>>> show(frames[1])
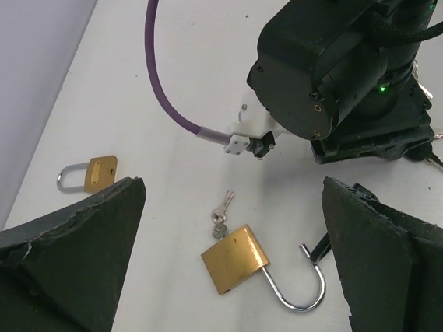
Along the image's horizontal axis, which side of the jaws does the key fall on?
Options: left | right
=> right
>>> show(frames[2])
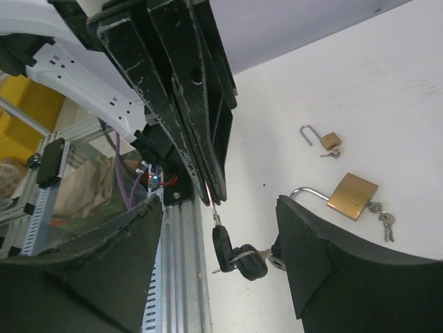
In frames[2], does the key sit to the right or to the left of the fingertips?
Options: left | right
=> right
